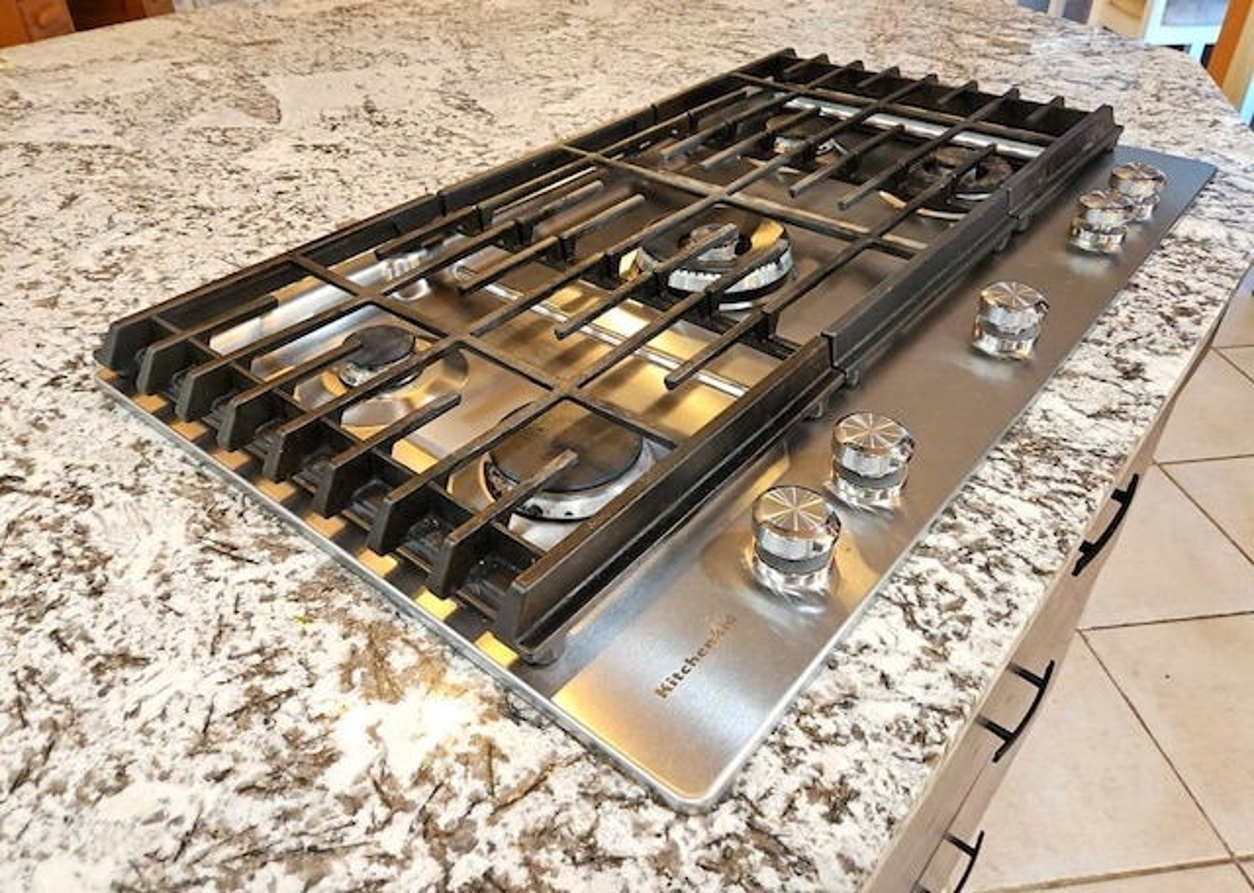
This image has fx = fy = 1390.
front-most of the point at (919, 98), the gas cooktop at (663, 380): The gas cooktop at (663, 380).
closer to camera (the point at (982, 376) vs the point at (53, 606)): The point at (53, 606).
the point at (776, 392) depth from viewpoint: 938 millimetres.
